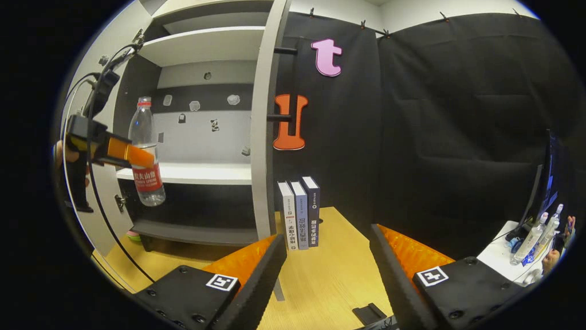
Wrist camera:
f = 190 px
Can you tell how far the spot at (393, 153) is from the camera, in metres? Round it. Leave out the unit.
0.93
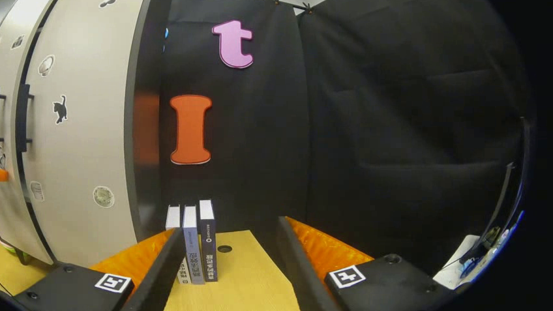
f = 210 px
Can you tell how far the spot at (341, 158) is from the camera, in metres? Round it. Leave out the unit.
0.91
